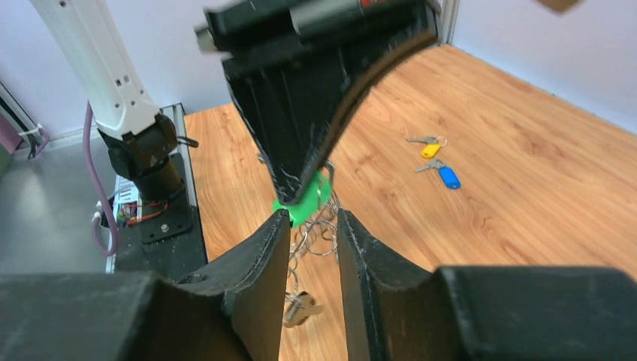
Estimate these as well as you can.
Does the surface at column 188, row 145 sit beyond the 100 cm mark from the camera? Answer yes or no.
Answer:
No.
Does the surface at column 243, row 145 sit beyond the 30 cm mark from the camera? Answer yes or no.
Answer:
Yes.
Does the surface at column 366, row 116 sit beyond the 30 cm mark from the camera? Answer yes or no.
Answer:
Yes.
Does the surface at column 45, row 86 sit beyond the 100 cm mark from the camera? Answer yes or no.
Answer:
No.
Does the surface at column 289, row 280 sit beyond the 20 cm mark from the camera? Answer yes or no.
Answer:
Yes.
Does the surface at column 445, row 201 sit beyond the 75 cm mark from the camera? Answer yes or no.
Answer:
No.
